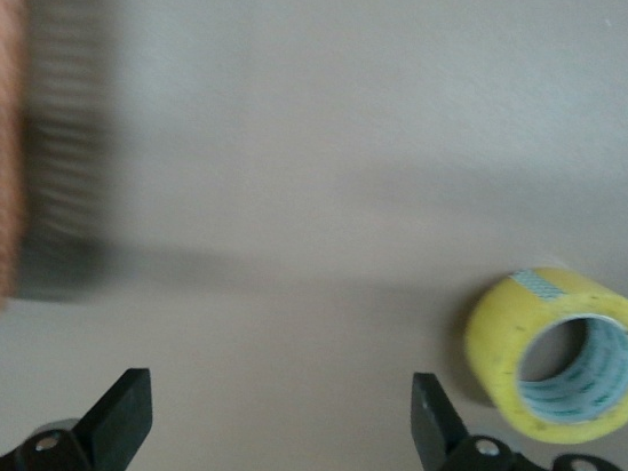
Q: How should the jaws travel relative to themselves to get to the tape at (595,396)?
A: right 0.211 meters, down 0.068 meters and forward 0.139 meters
